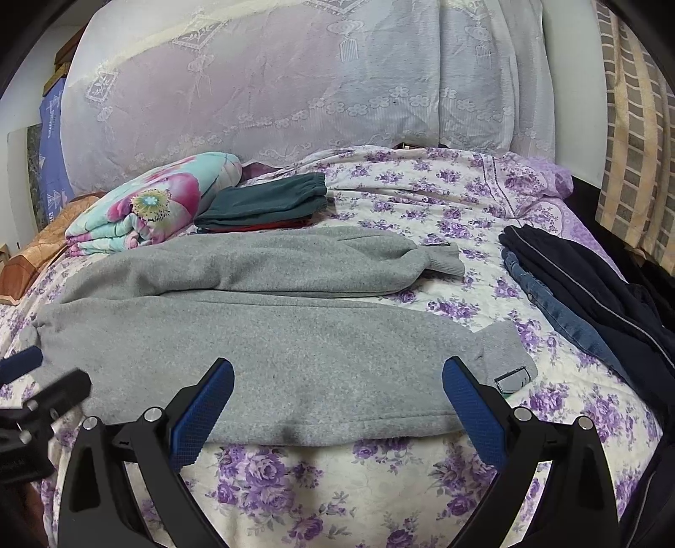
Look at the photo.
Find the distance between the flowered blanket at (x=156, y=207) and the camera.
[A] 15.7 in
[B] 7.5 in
[A]

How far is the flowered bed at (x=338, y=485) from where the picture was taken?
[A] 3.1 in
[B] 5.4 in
[B]

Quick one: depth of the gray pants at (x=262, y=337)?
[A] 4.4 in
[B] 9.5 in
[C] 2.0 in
[B]

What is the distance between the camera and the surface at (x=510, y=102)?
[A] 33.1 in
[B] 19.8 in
[B]

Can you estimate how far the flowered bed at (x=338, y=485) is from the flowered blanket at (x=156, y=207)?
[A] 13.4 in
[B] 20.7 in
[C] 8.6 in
[B]

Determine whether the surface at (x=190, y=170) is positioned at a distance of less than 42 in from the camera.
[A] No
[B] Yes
[B]

